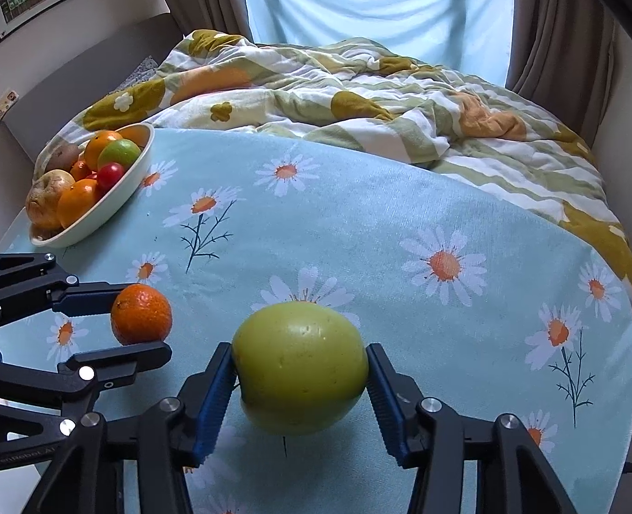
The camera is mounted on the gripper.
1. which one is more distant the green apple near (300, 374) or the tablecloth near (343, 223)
It's the tablecloth.
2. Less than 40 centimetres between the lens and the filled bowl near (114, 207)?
Yep
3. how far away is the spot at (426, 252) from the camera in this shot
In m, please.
0.175 metres.
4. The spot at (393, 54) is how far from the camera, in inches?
I'd estimate 34.5 inches.
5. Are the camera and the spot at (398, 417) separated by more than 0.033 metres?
Yep
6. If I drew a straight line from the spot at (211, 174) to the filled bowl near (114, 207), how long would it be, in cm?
Somewhere around 10.1 centimetres.
